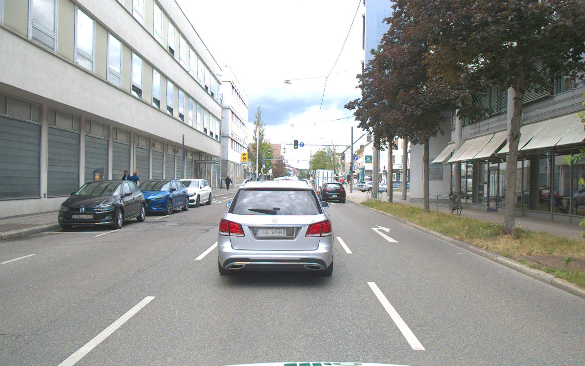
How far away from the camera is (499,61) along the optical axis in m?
13.1

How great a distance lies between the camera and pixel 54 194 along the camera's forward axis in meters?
19.8

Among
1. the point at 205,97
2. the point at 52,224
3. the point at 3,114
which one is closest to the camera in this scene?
the point at 52,224

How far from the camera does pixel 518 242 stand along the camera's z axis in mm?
11705

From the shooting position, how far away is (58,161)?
20.1m

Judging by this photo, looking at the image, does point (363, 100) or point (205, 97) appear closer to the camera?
point (363, 100)

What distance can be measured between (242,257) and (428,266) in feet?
13.1

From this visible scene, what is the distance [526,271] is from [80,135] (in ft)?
63.7

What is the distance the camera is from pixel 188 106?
40.2 m

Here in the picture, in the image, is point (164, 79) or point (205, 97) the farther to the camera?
point (205, 97)

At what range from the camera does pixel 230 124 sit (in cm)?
6503

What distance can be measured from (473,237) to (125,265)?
8792 millimetres

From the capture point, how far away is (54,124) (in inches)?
773

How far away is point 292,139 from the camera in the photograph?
6063cm

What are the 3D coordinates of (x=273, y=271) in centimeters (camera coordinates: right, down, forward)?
(-35, 126, 709)

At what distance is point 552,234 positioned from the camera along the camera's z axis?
503 inches

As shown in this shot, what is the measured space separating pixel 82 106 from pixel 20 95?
11.7 ft

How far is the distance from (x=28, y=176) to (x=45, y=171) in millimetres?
1194

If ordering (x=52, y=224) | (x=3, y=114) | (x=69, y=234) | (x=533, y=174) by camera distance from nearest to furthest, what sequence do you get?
(x=69, y=234)
(x=52, y=224)
(x=3, y=114)
(x=533, y=174)

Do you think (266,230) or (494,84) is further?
(494,84)

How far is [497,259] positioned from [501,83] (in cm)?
822

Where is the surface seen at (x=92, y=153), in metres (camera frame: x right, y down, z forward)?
(-9.73, -1.18, 23.35)

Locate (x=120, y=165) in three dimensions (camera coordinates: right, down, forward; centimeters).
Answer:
(-974, -74, 2712)
